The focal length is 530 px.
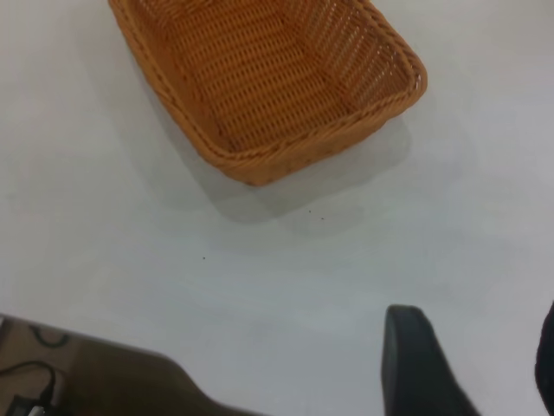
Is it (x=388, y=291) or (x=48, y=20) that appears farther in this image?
(x=48, y=20)

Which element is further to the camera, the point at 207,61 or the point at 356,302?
the point at 207,61

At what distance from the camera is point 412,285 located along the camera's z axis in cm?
43.6

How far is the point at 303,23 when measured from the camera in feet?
1.787

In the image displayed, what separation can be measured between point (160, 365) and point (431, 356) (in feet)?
1.285

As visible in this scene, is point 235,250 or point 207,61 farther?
point 207,61

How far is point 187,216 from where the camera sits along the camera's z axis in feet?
1.533

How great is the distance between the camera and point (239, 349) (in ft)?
1.357

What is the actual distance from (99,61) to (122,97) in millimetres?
54

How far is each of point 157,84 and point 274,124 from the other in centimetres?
12.2

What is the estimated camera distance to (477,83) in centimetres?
53.2

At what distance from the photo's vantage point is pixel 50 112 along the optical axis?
0.521m

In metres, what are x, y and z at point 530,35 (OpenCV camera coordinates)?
(0.272, -0.186, 0.560)

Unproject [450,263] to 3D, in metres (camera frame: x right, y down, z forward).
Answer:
(0.150, 0.043, 0.445)

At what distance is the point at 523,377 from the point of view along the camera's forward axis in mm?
403

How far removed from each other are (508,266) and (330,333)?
0.529ft

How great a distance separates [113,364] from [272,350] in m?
0.918

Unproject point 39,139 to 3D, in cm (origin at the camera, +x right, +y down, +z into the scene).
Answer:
(-22.2, -6.9, 50.6)

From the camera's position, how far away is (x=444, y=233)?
45.8 cm

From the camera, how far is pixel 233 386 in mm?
401

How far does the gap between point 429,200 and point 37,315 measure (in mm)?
345
